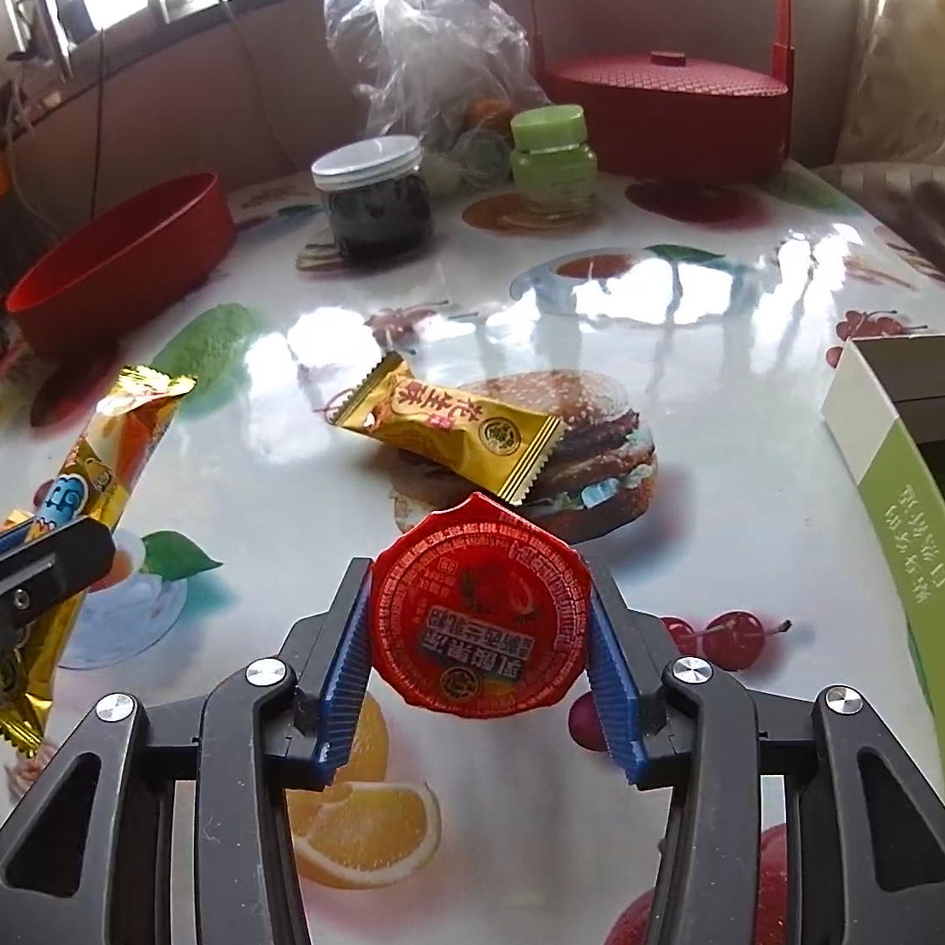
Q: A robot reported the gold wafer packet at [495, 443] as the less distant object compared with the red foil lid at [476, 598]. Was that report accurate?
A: no
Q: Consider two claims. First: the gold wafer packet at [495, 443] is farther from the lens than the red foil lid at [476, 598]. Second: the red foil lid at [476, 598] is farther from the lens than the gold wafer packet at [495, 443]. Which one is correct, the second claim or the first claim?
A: the first claim
